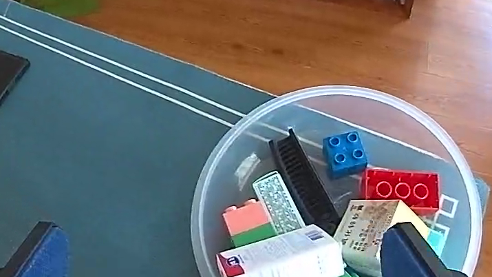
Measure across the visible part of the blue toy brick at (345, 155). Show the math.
Physical size ~ 3.5 cm
Edges: (340, 134), (350, 174)
Apparent size = sqrt((350 - 340)**2 + (174 - 134)**2) = 41 px
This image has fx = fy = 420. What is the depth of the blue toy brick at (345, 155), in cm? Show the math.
Distance = focal length * physical size / apparent size = 420 * 3.5 / 41 = 35.9 cm
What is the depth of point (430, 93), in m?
1.24
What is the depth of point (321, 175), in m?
0.35
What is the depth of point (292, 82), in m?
1.34
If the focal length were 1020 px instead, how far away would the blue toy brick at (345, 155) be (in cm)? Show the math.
Distance = focal length * physical size / apparent size = 1020 * 3.5 / 41 = 87.1 cm
